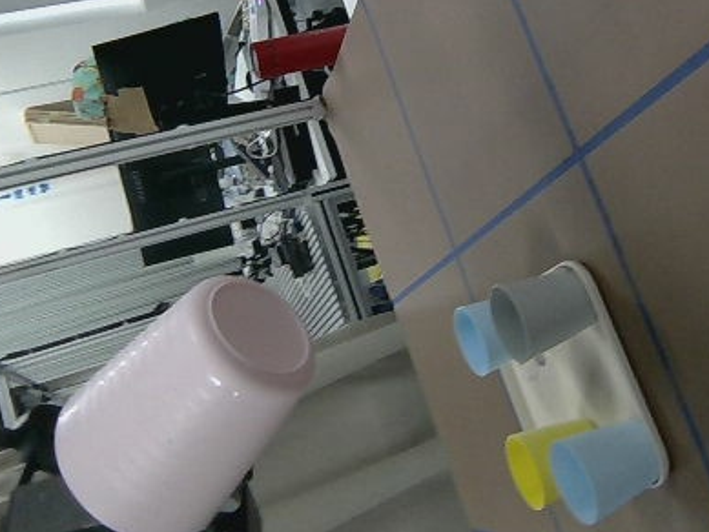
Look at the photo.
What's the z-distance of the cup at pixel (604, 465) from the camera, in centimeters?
73.3
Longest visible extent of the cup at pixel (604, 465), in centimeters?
10.3
